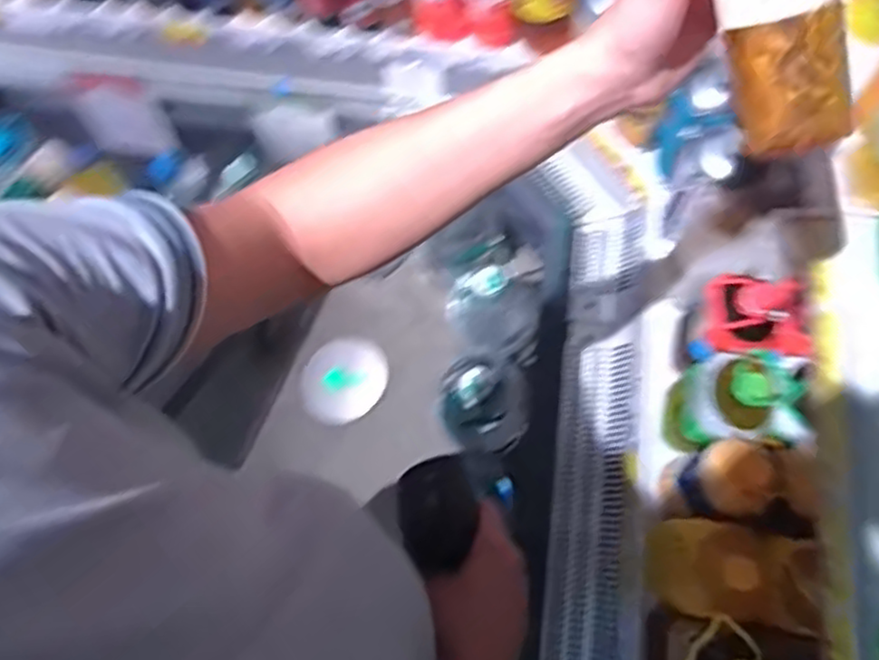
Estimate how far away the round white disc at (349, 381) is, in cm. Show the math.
Edge pixels: (300, 382), (388, 382)
Real size ≈ 20.0 cm
Size in pixels = 388 − 300 = 88 px
Focal length ≈ 700 px
Depth = focal length × real size ÷ size in pixels = 700 × 20.0 ÷ 88 = 159.1 cm
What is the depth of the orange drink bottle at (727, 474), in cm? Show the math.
Edge pixels: (659, 482), (781, 481)
Real size ≈ 16.3 cm
Size in pixels = √((781 − 659)² + (482 − 481)²) = 122 px
Depth = focal length × real size ÷ size in pixels = 700 × 16.3 ÷ 122 = 93.5 cm
